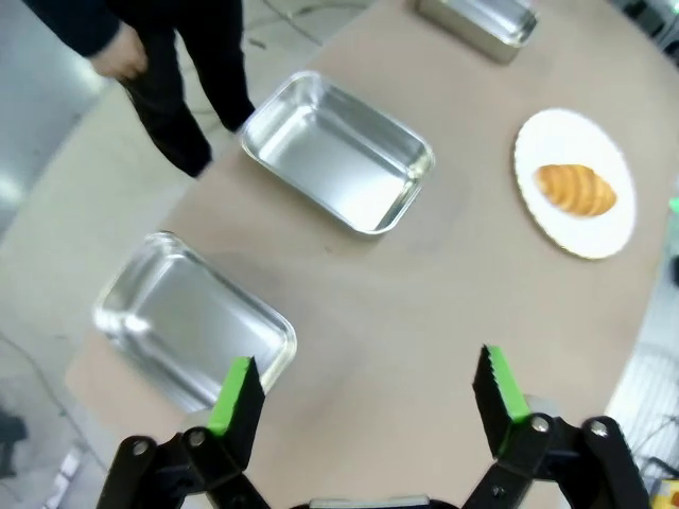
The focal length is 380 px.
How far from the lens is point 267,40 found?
57.71 inches

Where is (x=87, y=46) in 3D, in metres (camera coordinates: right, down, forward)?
(-0.392, -0.333, 0.440)

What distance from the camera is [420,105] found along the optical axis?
0.47 meters

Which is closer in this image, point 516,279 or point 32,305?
point 516,279

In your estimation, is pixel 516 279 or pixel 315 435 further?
pixel 516 279

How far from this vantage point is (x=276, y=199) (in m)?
0.42

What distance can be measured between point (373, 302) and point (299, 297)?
0.260 ft

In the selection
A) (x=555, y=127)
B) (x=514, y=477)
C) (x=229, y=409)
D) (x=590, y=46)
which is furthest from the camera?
(x=590, y=46)

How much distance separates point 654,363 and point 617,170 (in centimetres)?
39.6

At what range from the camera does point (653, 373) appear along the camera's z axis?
54.6 centimetres

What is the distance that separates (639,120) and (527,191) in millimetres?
358

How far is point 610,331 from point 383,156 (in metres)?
0.39

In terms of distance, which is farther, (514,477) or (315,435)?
(315,435)

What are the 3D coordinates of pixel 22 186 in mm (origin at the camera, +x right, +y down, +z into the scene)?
(-1419, -332, 1284)

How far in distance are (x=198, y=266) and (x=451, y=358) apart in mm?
291

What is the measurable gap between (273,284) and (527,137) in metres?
0.38

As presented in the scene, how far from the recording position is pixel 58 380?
1.15m

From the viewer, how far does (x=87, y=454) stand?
43.39 inches

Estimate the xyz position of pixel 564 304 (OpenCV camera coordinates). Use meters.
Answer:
(0.285, 0.056, 0.427)

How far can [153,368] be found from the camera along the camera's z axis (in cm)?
35.8

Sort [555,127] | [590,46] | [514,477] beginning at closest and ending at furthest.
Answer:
1. [514,477]
2. [555,127]
3. [590,46]

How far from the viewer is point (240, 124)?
1256mm

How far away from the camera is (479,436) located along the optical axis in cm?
38.5
